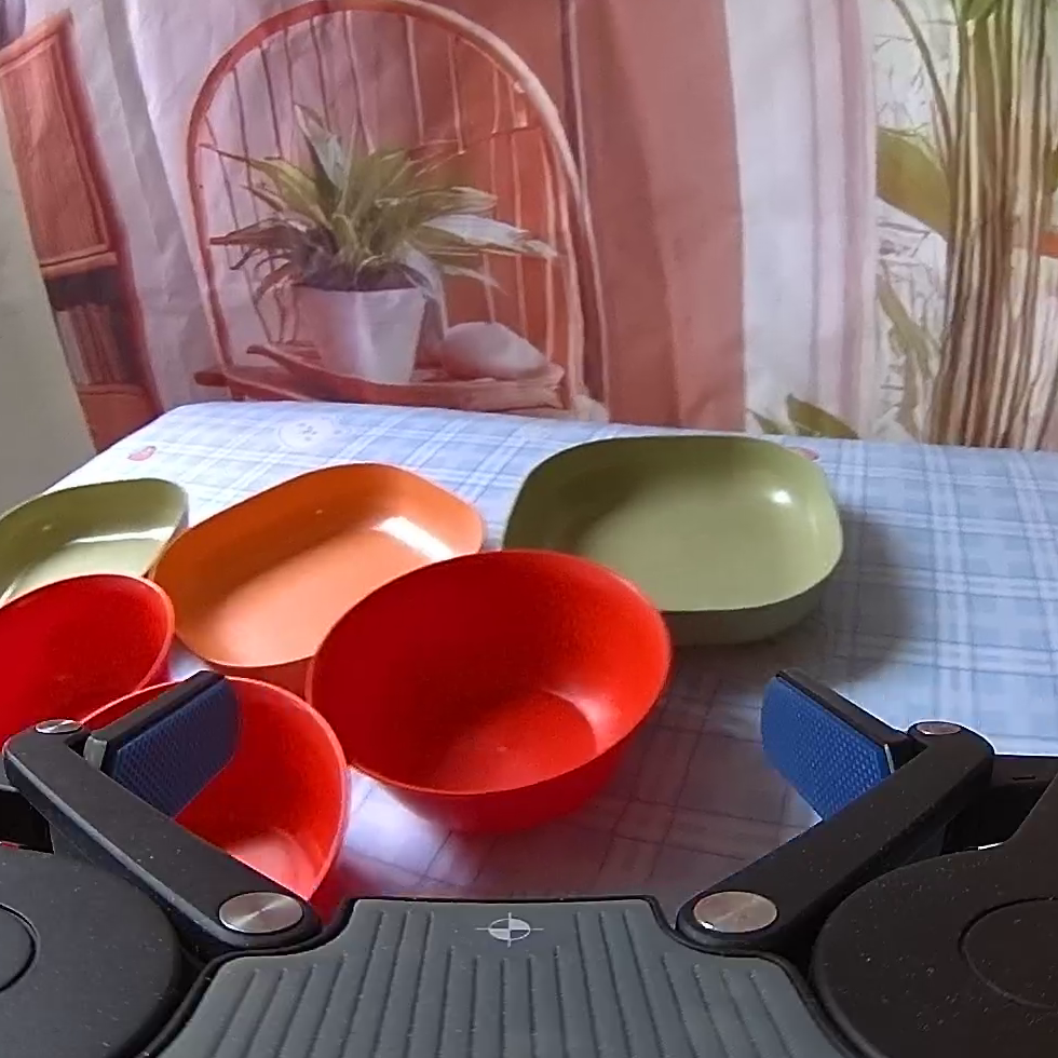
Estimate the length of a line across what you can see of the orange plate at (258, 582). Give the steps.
Physical size ≈ 14.3 cm
Edge pixels: (192, 652), (414, 474)
Size in the image = √((414 - 192)² + (652 - 474)²) = 285 px
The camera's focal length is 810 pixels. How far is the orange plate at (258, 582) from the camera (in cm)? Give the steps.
Depth = focal length · physical size / size in the image = 810 · 14.3 / 285 = 40.6 cm
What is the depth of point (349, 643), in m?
0.278
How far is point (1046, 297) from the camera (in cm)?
42.9
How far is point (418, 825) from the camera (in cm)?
25.8
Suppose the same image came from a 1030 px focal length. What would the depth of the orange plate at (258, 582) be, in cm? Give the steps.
Depth = focal length · physical size / size in the image = 1030 · 14.3 / 285 = 51.7 cm
